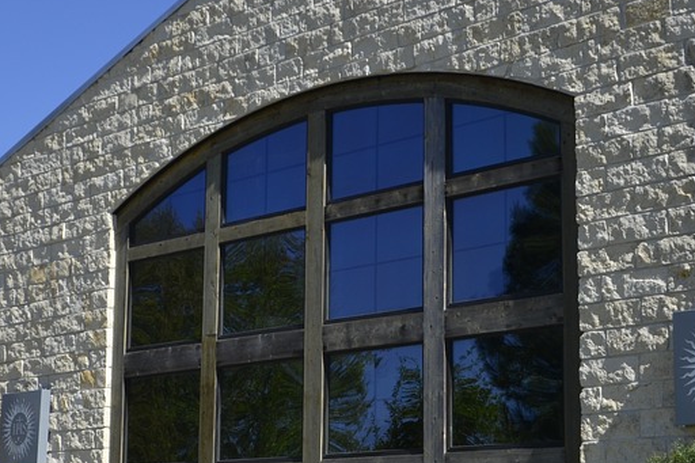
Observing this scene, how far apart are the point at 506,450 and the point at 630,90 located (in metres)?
3.29

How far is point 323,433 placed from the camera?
53.2 ft

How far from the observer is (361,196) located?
643 inches

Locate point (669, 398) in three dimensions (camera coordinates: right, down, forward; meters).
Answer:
(2.54, 1.32, 13.37)

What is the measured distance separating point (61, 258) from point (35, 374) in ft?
4.65

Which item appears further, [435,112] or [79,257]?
[79,257]

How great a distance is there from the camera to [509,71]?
49.4 ft

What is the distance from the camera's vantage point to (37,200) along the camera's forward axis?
2012 centimetres

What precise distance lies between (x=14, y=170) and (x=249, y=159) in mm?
4293

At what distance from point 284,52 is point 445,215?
2.95 m

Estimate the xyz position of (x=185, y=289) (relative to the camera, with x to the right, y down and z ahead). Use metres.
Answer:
(-1.78, 0.64, 18.08)

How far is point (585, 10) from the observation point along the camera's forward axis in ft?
47.9

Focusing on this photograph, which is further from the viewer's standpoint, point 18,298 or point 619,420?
point 18,298

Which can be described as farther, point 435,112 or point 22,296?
point 22,296

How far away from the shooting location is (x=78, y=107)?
19.8 m

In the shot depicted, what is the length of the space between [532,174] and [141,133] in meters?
5.62

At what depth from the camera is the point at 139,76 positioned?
62.4 feet

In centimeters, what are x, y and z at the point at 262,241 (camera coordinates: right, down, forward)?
(-89, 10, 1735)

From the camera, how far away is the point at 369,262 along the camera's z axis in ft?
53.2

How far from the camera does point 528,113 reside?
15.1 meters

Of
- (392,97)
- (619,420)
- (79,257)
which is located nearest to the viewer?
(619,420)

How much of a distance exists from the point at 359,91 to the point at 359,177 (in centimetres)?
87

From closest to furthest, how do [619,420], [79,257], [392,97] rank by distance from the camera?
[619,420]
[392,97]
[79,257]
